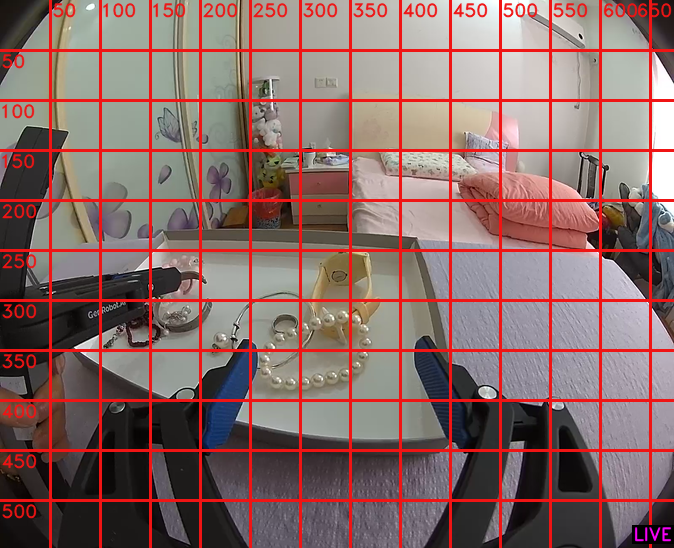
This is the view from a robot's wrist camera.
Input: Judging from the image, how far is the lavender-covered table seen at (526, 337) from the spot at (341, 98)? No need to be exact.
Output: About 209 centimeters.
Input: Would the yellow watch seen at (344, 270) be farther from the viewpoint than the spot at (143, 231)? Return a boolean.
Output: False
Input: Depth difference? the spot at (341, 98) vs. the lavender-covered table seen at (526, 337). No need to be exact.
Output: About 152 centimeters.
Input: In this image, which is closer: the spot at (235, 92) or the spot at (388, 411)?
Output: The spot at (388, 411).
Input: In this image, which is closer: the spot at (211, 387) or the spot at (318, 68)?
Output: The spot at (211, 387).
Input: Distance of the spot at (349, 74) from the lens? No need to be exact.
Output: About 159 centimeters.
